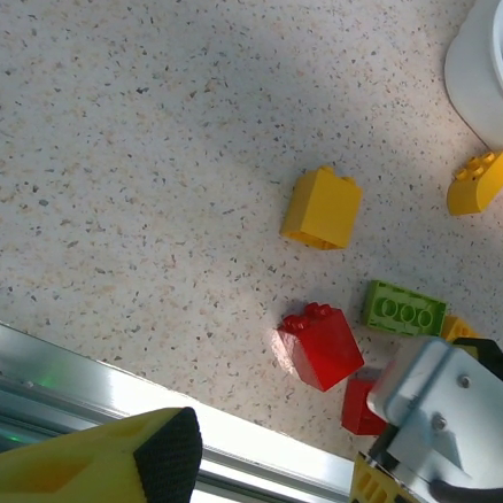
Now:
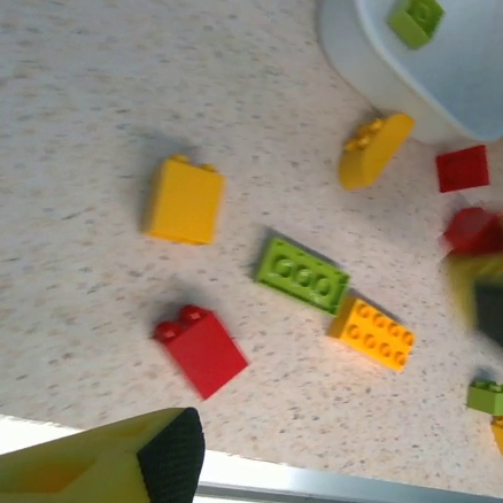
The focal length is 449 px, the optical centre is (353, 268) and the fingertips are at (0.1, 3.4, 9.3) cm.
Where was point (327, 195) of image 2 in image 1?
[436, 219]
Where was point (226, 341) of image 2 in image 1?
[348, 339]
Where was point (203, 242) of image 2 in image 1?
[336, 246]
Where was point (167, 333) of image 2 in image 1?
[298, 325]
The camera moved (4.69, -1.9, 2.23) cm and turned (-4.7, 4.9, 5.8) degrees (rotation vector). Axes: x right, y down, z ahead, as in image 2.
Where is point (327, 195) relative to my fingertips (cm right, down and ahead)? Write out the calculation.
Match in image 1: (436, 219)
Lens distortion: small
With the camera's turn undone = (436, 219) rotated by (4.7, -4.9, -5.8) degrees = (390, 176)
Disparity in x = 390 - 327 = 63 px
Pixels from centre = 390 - 353 = 37 px
Depth = (focal length * move right - pixels from centre * move ahead) / disparity = (449 * 4.69 - 37 * 2.23) / 63 = (2105.81 - 82.51) / 63 = 2023.3 / 63 = 32.1 cm
Right of the camera = (x - centre x) * depth / focal length = (327 - 353) * 32.1 / 449 = -1.9 cm
Down from the camera = (y - centre y) * depth / focal length = (195 - 268) * 32.1 / 449 = -5.2 cm
From the fingertips = (right, down, depth) - fingertips = (-1.9, -5.2, 32.1) - (0.1, 3.4, 9.3) = (-2.0, -8.6, 22.8) cm
Between the fingers? no
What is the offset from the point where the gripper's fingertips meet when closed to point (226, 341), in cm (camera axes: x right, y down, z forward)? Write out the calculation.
Match in image 1: (348, 339)
Lens distortion: small
With the camera's turn undone = (348, 339) rotated by (4.7, -4.9, -5.8) degrees = (315, 304)
Disparity in x = 315 - 226 = 89 px
Pixels from centre = 315 - 353 = -38 px
Depth = (focal length * move right - pixels from centre * move ahead) / disparity = (449 * 4.69 - (-38) * 2.23) / 89 = (2105.81 - (-84.74)) / 89 = 2190.55 / 89 = 24.6 cm
Right of the camera = (x - centre x) * depth / focal length = (226 - 353) * 24.6 / 449 = -7.0 cm
Down from the camera = (y - centre y) * depth / focal length = (341 - 268) * 24.6 / 449 = 4.0 cm
From the fingertips = (right, down, depth) - fingertips = (-7.0, 4.0, 24.6) - (0.1, 3.4, 9.3) = (-7.1, 0.6, 15.3) cm
Between the fingers? no
